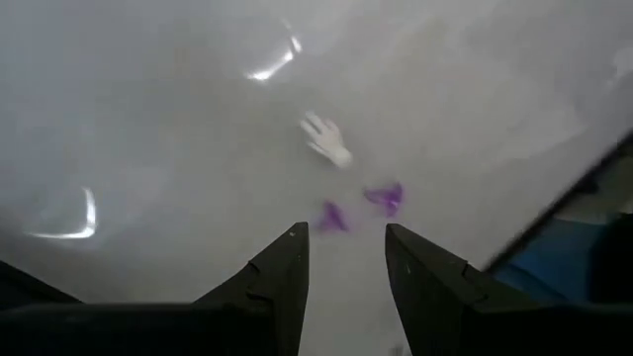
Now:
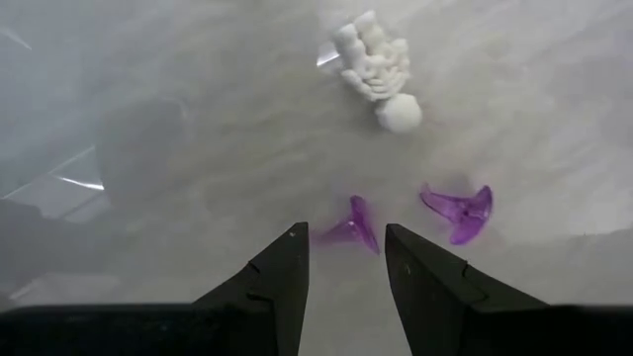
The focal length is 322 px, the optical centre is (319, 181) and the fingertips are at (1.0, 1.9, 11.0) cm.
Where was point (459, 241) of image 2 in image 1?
[390, 215]
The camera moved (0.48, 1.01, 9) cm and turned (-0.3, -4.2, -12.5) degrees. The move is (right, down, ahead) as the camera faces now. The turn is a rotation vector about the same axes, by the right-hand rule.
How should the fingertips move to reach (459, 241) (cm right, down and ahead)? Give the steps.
Match in image 1: (390, 215)
Lens distortion: small
Without the rotation = (390, 215) rotated by (0.3, 4.2, 12.5) degrees = (406, 231)
Parallax in x = 406 - 459 = -53 px
Pixels from centre = 406 - 319 = 87 px
Depth = (focal length * move right - pixels from centre * move ahead) / parallax = (322 * 0.48 - 87 * 9) / (-53) = (154.56 - 783) / (-53) = -628.44 / (-53) = 11.9 cm
Right of the camera = (x - centre x) * depth / focal length = (459 - 319) * 11.9 / 322 = 5.2 cm
Down from the camera = (y - centre y) * depth / focal length = (241 - 181) * 11.9 / 322 = 2.2 cm
From the fingertips = (right, down, depth) - fingertips = (5.2, 2.2, 11.9) - (1.0, 1.9, 11.0) = (4.2, 0.3, 0.9) cm
Would the fingertips close on that exact spot? maybe
